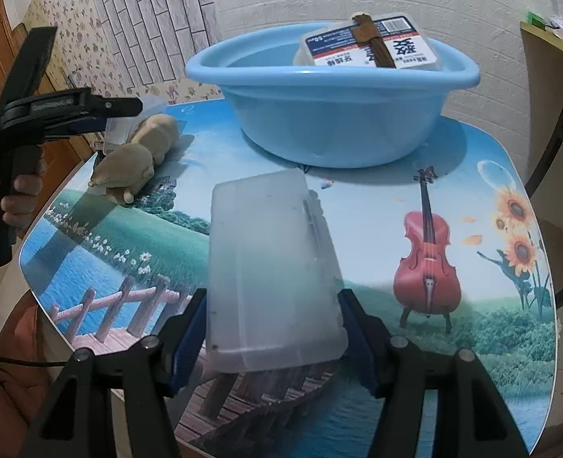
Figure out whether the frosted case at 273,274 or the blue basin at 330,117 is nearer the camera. frosted case
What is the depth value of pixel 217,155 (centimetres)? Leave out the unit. 23.2
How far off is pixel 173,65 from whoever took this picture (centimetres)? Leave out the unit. 76.2
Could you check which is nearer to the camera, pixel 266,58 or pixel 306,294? pixel 306,294
